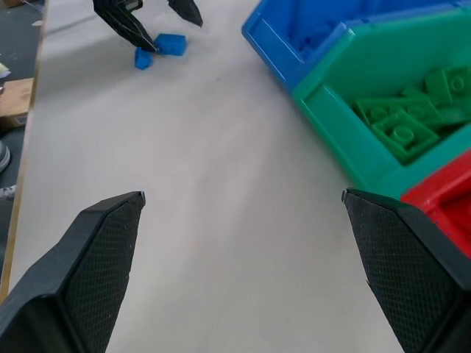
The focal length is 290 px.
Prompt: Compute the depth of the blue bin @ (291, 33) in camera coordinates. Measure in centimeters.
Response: 30.7 centimeters.

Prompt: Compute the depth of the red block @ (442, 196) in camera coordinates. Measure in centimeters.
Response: 15.7 centimeters.

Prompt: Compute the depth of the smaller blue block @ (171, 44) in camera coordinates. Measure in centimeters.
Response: 31.5 centimeters.

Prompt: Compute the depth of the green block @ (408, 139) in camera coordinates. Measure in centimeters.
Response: 19.6 centimeters.

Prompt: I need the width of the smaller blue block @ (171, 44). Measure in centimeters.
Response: 2.2 centimeters.

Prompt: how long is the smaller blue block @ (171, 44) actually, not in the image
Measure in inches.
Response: 1.3 inches.

